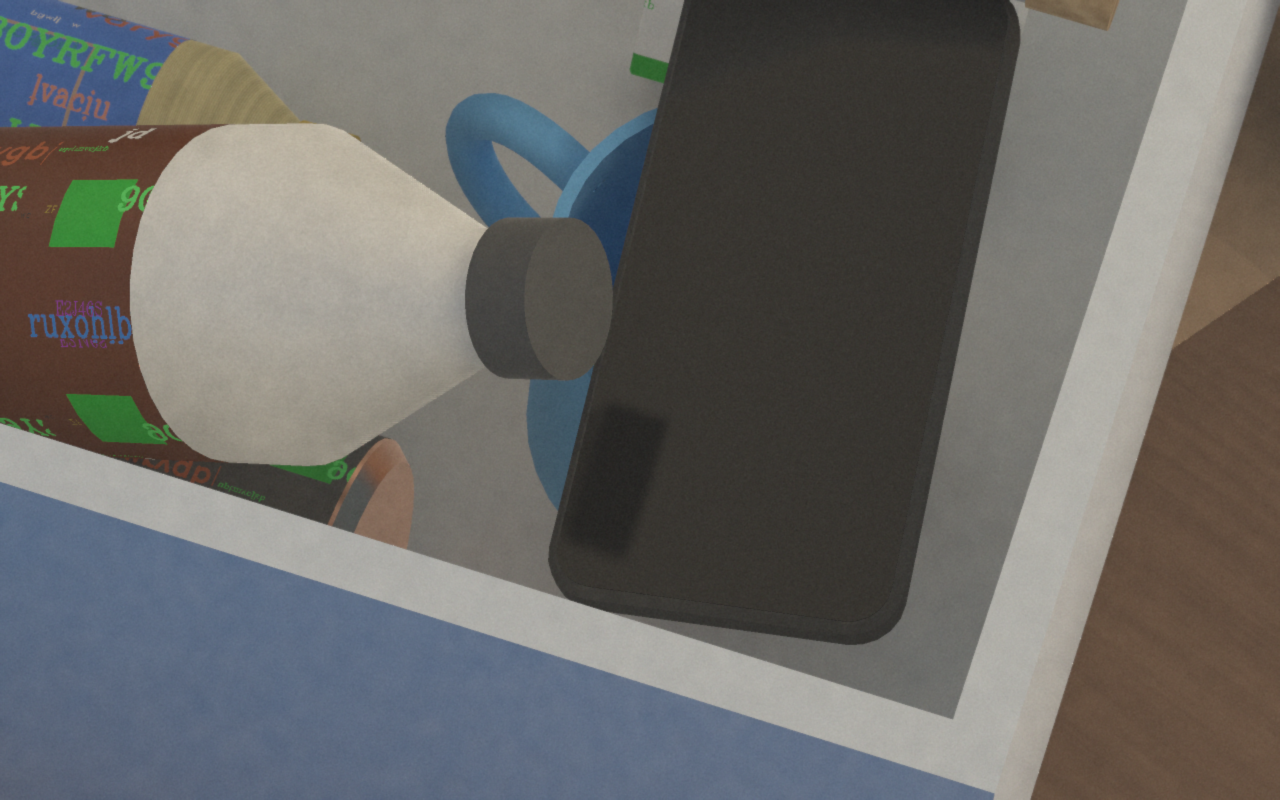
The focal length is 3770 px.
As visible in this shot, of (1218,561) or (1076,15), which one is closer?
(1076,15)

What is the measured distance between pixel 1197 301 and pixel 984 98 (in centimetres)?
17.9

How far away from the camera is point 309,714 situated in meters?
0.699

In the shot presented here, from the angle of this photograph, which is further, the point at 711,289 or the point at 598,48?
the point at 598,48

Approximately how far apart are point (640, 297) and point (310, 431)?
0.073 meters

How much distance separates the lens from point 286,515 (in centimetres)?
64.3

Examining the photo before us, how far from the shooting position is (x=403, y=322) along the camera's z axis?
27.32 inches

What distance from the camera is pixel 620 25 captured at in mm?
941

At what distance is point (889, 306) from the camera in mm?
728

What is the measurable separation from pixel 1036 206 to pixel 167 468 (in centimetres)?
23.5

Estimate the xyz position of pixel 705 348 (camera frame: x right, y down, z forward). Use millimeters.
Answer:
(13, -10, 731)

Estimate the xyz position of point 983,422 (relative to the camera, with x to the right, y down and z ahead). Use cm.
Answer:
(8.1, 0.5, 89.1)

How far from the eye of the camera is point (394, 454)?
32.54 inches

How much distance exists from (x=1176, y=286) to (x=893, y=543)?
0.376ft

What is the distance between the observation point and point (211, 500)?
644 mm

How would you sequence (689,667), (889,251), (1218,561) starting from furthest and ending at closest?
(1218,561)
(889,251)
(689,667)

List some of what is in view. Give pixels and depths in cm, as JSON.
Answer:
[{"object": "bottle", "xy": [263, 292], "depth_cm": 69.5}]

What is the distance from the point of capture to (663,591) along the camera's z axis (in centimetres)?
71.0
